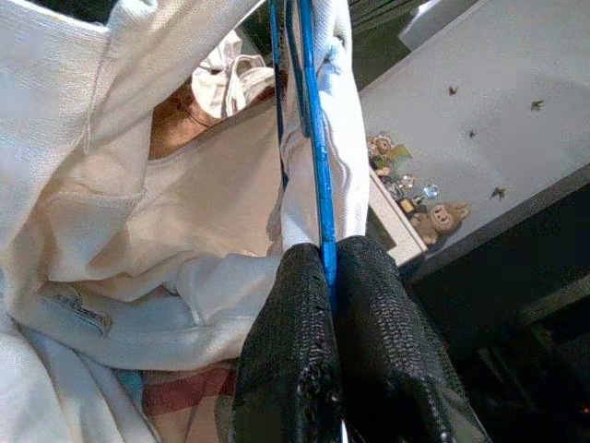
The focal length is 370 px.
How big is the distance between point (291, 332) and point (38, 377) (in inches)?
7.21

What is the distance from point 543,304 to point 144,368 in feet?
3.926

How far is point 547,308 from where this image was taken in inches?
43.24

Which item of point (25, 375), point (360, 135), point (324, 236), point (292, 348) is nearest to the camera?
point (292, 348)

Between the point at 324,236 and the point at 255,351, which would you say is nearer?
the point at 255,351

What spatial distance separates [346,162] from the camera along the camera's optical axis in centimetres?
11.3

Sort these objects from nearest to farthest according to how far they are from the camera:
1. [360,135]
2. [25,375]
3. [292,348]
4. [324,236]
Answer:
[292,348], [324,236], [360,135], [25,375]

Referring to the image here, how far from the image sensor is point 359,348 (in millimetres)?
65

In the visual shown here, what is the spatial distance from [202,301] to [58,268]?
0.083 metres

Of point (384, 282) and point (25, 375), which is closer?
point (384, 282)

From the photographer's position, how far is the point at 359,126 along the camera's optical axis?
0.415ft

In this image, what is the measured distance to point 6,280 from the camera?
19.2 cm

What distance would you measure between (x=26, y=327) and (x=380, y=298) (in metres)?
0.220

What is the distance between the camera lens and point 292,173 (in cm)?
13.3

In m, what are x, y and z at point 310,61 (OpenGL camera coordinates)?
(0.005, 0.050, -0.119)

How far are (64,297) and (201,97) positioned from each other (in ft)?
1.512

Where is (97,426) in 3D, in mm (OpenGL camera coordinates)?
(-104, -111, -193)

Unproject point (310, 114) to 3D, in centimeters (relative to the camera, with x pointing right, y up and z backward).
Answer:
(0.5, 3.1, -11.4)

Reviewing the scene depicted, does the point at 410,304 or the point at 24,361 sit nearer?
the point at 410,304

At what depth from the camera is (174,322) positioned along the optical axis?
0.233 meters

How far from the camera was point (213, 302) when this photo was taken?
223 mm

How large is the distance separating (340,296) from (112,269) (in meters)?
0.202

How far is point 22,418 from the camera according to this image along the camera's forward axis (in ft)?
0.541
